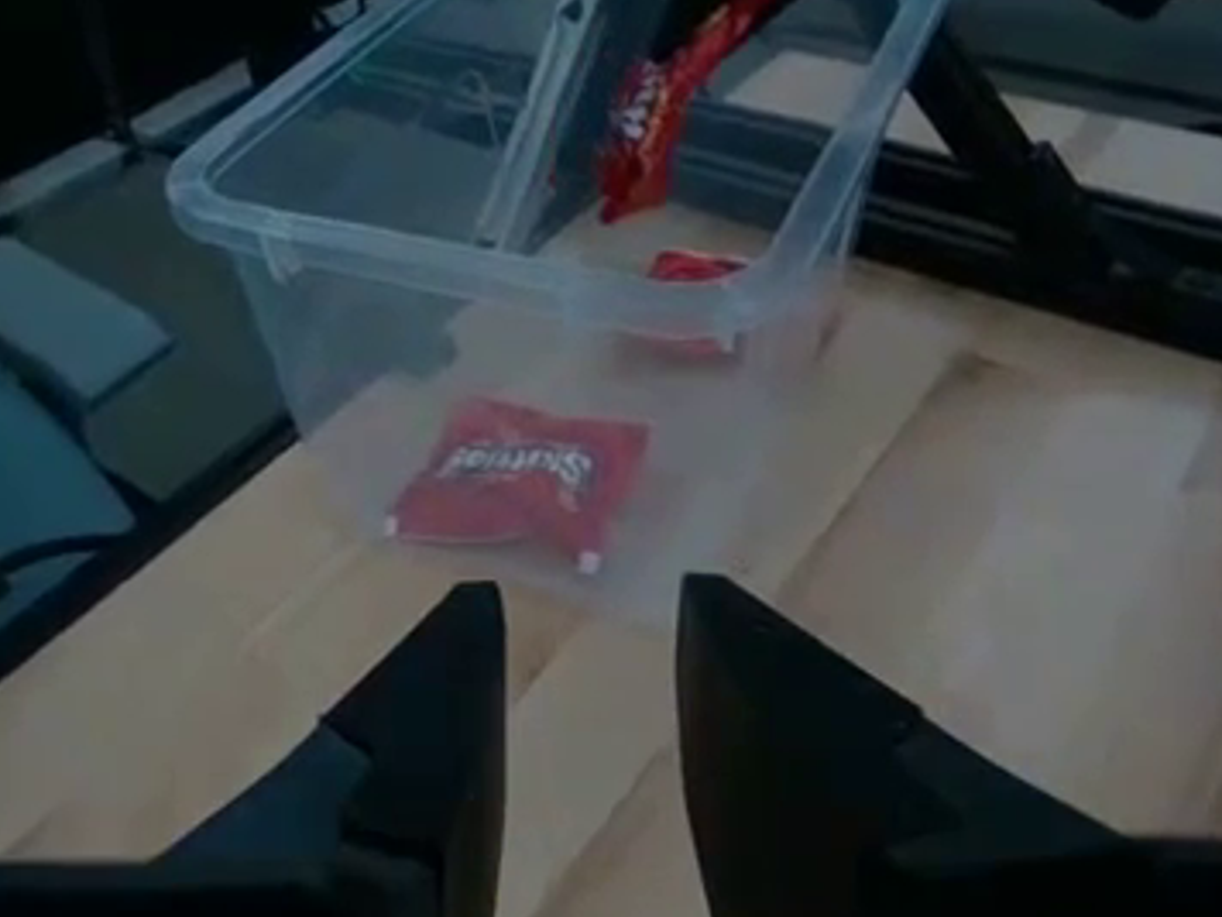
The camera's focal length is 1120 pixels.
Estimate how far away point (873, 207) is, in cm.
51.9
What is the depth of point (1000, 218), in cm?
46.9
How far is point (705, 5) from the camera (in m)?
0.315
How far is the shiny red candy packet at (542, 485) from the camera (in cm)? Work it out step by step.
Physical size ≈ 6.7 cm
Edges: (428, 465), (627, 500)
Apparent size = sqrt((627 - 428)^2 + (500 - 465)^2) = 202 px
Distance = focal length * physical size / apparent size = 1120 * 6.7 / 202 = 37.1 cm
